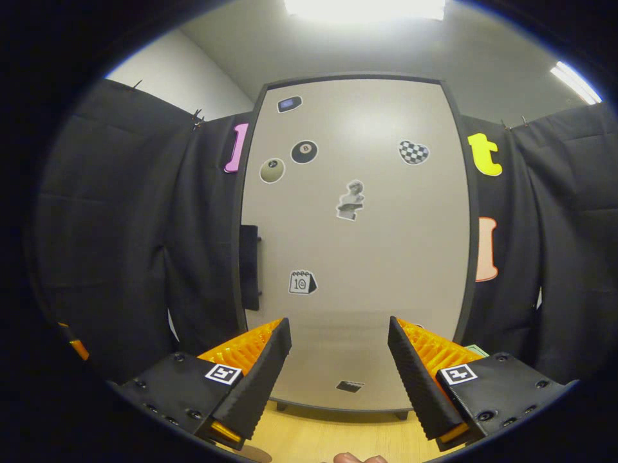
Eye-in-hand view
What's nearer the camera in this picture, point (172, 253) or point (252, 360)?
point (252, 360)
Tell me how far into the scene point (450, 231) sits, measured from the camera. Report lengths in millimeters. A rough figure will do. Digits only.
225
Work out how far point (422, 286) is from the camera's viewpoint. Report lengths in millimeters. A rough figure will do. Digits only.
234
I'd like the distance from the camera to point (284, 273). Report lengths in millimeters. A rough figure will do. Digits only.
284
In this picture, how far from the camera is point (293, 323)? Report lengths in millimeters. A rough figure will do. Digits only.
280
